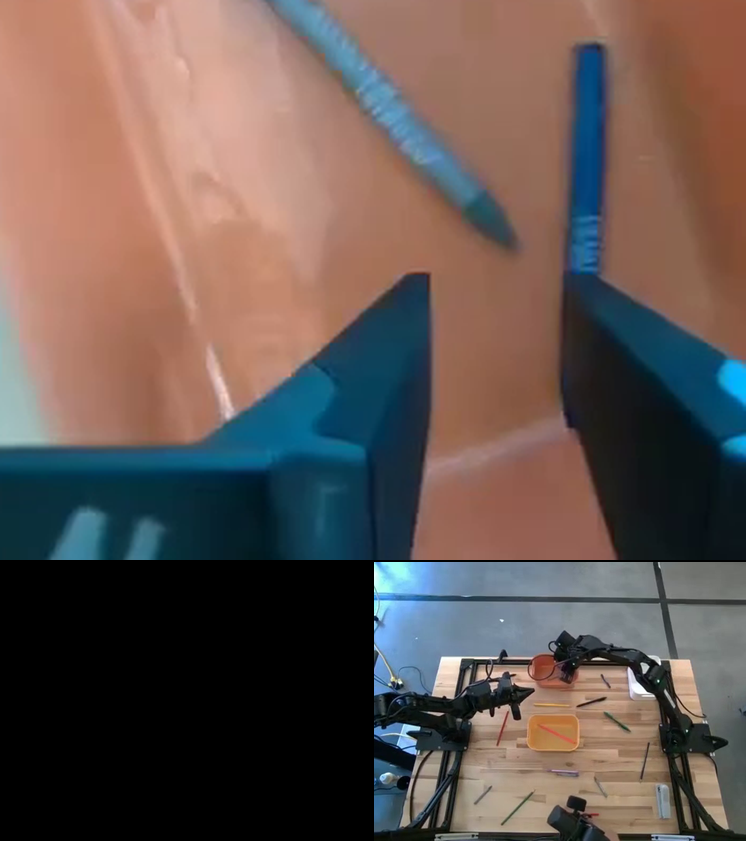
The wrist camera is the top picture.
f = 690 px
1. From the wrist camera's point of view, how high or low is the blue crayon at (580, 160) relative to the gripper's aim in centimeters?
up 0.5
2. For alignment with the blue crayon at (580, 160), is a rightward move of the end effector required? Yes or no?
yes
3. The grey crayon at (375, 98): lateral and vertical shift needed to align the TCP in centimeters?
left 2.5, up 1.9
